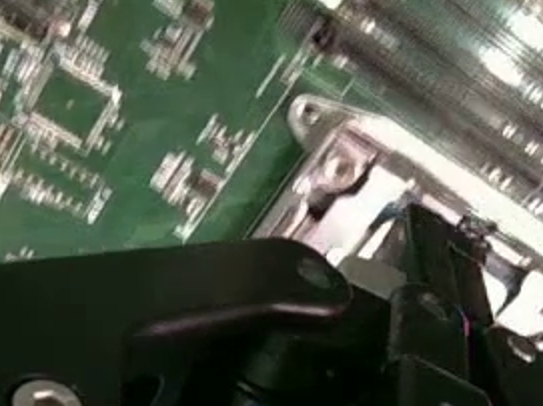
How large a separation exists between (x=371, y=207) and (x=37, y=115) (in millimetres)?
80

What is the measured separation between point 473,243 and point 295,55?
0.202ft

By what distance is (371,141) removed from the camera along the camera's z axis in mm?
186

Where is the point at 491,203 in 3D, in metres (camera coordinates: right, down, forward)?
(0.054, 0.000, 0.189)

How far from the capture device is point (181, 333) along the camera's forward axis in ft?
0.300

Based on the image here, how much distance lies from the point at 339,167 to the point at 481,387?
0.084 meters

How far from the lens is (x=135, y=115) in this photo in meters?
0.192

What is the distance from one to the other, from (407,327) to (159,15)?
0.103 metres

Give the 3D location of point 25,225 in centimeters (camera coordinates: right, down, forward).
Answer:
(-6.0, 0.6, 20.6)

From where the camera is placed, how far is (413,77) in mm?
178

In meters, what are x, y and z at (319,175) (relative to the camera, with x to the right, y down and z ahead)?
(0.012, -0.006, 0.187)

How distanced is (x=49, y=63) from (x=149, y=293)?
0.360 ft

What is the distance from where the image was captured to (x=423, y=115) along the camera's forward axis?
18.3 cm

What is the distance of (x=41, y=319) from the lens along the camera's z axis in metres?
0.083

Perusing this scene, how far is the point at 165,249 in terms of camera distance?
0.338ft

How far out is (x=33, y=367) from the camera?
7.6 cm

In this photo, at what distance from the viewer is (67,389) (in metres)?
0.075

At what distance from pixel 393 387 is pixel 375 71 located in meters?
0.102
